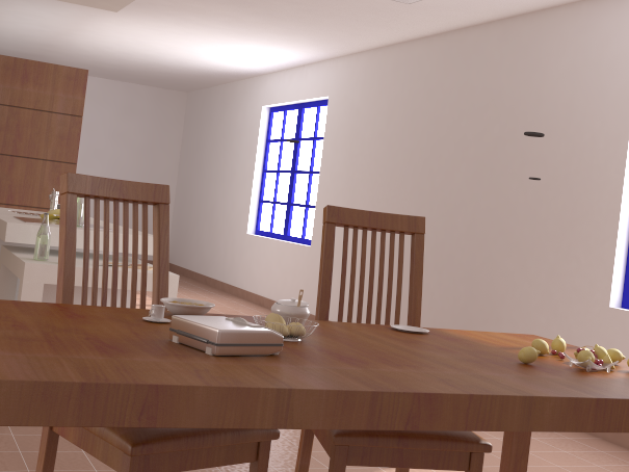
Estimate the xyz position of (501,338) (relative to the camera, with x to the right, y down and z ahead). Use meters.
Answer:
(0.54, 0.29, 2.65)

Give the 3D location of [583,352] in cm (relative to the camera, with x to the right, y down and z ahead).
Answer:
(63, 27, 218)

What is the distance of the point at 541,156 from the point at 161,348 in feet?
14.4

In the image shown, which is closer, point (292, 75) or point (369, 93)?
point (369, 93)

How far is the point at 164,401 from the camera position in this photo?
1447mm

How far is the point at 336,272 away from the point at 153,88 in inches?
223

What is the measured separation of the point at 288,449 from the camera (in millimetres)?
4023

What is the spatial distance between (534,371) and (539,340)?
31cm

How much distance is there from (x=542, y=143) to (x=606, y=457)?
203cm

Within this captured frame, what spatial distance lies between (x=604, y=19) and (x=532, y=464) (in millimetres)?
2633

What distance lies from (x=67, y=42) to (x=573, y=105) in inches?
234

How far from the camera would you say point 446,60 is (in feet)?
22.5

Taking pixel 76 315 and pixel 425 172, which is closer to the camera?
pixel 76 315

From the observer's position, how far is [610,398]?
72.0 inches

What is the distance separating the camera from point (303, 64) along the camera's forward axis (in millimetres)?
9246

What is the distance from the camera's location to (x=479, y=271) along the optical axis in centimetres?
622

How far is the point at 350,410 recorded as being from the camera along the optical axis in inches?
62.4

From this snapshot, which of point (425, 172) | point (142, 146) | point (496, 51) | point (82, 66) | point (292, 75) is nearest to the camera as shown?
point (496, 51)

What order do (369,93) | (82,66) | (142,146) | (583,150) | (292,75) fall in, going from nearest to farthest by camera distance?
(583,150)
(369,93)
(292,75)
(82,66)
(142,146)

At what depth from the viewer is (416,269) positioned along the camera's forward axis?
2908 mm

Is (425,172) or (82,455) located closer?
(82,455)

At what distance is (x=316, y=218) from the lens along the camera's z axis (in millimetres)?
8646

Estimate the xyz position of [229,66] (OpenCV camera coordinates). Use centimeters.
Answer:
(-92, -184, 991)
